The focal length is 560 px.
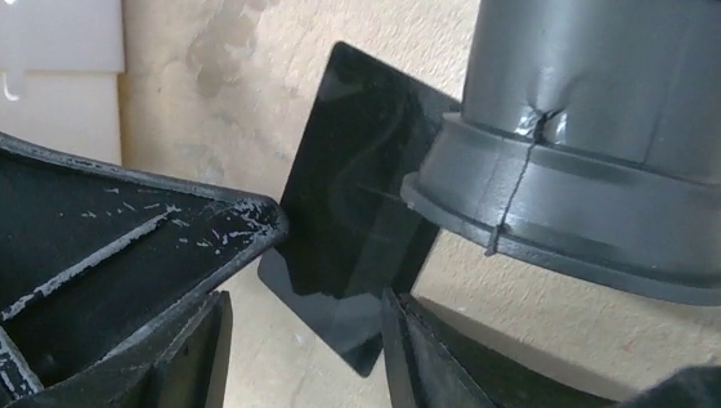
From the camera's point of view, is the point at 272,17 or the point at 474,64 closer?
the point at 474,64

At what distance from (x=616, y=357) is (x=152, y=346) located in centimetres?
9.5

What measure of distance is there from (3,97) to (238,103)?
8.9 centimetres

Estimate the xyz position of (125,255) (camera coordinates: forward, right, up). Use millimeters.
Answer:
(141, -61, -13)

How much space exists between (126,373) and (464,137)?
6.4 cm

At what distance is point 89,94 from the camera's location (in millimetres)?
217

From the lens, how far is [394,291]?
0.151m

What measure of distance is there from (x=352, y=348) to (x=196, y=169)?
3.56 inches

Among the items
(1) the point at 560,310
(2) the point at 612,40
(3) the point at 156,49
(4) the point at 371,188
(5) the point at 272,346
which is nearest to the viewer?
(2) the point at 612,40

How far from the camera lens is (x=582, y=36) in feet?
0.249

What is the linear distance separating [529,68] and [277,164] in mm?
112

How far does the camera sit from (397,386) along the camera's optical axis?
5.36 inches

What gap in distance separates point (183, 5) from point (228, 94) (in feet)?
0.140

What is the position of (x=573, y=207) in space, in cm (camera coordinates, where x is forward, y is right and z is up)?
(7.6, 2.8, 0.0)

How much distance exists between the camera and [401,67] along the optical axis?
147mm

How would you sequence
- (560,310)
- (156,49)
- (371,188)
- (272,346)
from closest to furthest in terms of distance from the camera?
(560,310) → (371,188) → (272,346) → (156,49)

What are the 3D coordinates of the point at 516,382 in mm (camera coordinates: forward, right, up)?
(85, 23, -26)

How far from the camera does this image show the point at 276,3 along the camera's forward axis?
0.172m

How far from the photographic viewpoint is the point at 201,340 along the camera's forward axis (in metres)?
0.109

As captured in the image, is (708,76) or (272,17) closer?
(708,76)

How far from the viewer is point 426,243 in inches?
5.86

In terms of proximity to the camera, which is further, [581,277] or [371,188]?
[371,188]

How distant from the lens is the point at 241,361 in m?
0.204
